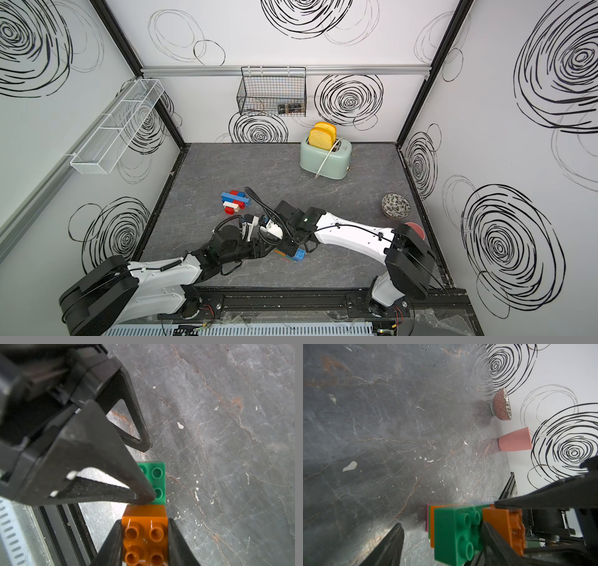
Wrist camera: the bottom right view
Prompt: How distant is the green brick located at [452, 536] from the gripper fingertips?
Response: approx 0.015 m

